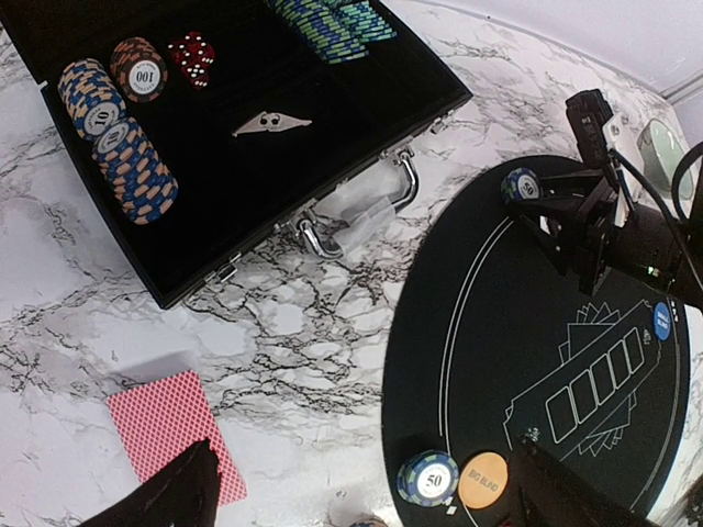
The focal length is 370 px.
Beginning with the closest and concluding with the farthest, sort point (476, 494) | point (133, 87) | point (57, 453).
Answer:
point (57, 453) → point (133, 87) → point (476, 494)

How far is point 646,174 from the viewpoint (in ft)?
1.235

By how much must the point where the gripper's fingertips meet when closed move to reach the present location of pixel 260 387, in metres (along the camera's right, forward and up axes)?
(-0.065, 0.136, -0.023)

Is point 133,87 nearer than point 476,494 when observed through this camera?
Yes

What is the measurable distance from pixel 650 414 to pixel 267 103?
0.530 meters

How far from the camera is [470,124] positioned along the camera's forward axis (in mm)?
328

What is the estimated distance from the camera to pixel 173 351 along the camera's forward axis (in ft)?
0.712

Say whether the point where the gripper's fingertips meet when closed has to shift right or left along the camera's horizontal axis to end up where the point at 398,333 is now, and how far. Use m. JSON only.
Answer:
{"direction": "right", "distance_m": 0.027}

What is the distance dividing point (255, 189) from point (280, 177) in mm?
27

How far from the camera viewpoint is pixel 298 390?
0.236 meters

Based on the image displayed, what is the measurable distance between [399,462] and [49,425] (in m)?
0.251

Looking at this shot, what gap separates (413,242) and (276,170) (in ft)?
0.380

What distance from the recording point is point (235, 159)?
23.1cm

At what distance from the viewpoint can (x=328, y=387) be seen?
0.794ft

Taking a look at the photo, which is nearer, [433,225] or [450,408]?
[450,408]

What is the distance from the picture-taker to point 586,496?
5.7 centimetres

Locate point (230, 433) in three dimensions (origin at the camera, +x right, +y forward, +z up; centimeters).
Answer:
(-8.4, 21.7, -10.6)

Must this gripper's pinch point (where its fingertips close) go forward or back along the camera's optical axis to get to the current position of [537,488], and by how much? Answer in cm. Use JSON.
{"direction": "back", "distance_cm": 2.1}

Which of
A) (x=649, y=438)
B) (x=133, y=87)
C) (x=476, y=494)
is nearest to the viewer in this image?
(x=133, y=87)

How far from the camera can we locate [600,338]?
323 millimetres

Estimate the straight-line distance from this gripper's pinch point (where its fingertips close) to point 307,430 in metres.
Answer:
0.153

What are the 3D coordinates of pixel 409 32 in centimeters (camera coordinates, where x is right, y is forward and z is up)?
(4.6, 29.1, 21.9)

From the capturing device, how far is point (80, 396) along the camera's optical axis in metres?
0.190

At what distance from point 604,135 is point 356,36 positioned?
21.2 cm

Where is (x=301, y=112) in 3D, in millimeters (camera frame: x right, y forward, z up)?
(-44, 268, 123)

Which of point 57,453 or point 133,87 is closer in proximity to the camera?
point 57,453

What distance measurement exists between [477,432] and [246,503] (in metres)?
0.180
